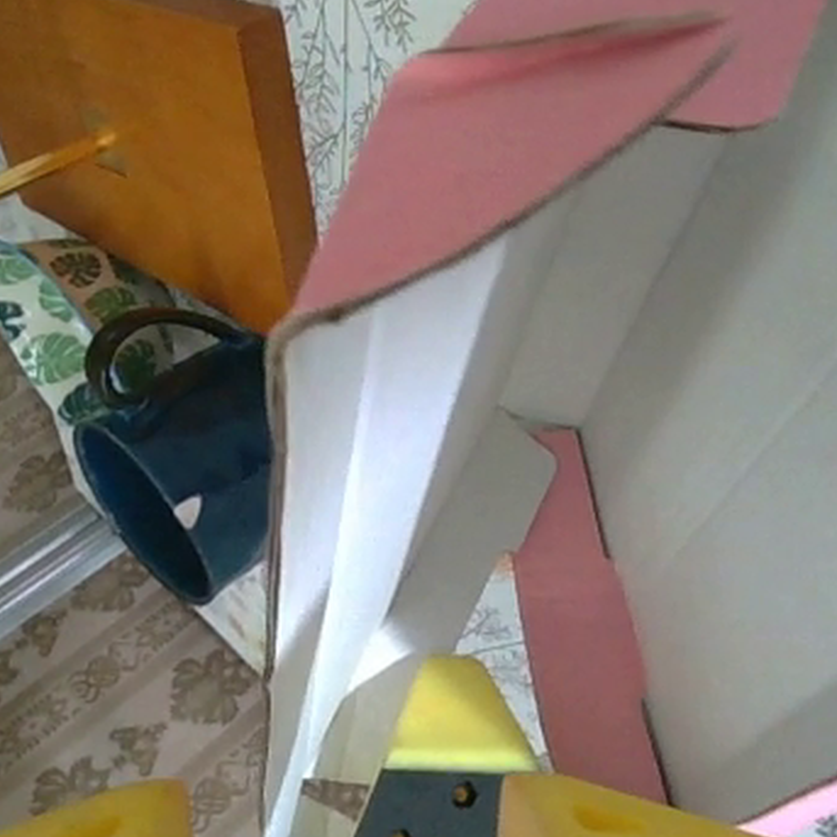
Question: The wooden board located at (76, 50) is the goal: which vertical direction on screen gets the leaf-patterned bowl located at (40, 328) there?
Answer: up

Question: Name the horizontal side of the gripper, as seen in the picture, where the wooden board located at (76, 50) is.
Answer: left

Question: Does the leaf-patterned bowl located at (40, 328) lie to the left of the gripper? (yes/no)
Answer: yes

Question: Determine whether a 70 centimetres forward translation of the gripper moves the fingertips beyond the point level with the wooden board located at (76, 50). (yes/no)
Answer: yes

